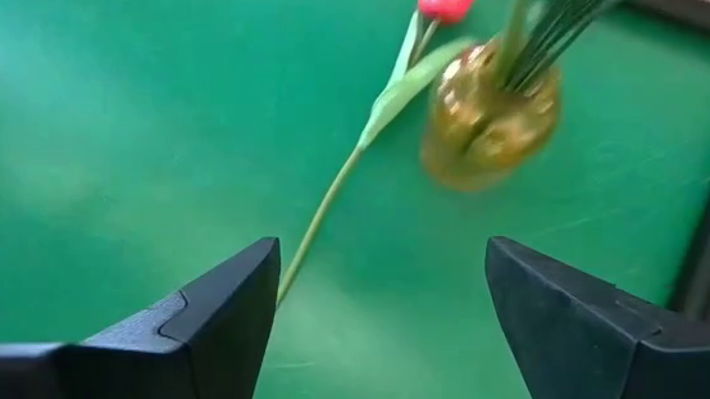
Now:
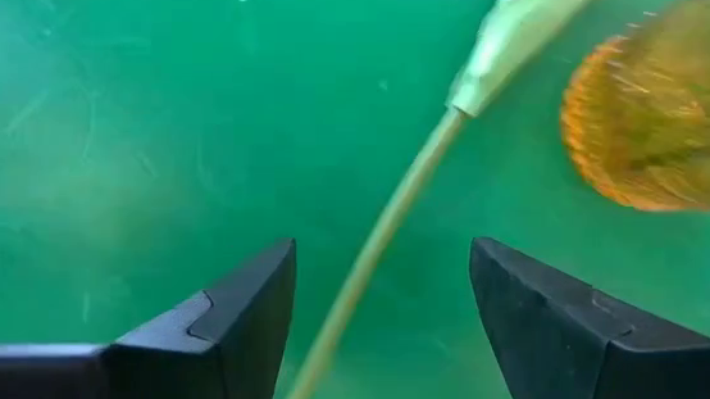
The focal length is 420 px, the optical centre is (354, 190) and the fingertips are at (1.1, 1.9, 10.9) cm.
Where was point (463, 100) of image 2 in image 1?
[360, 142]
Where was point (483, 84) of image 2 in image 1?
[369, 134]
